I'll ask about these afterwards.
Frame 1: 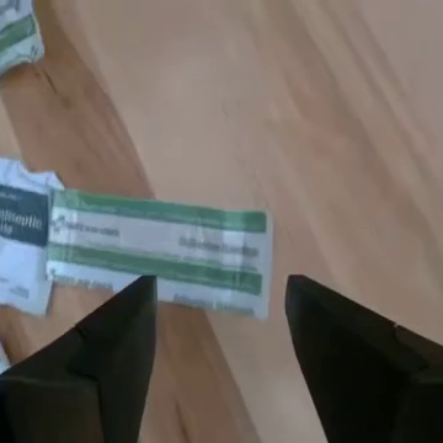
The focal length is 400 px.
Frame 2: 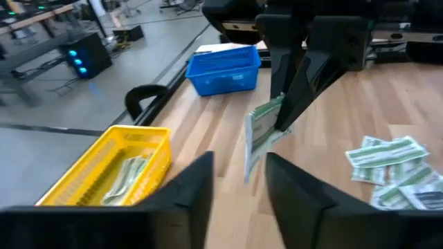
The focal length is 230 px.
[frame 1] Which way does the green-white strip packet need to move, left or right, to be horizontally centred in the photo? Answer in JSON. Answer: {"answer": "right"}
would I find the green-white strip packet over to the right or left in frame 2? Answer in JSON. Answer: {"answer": "right"}
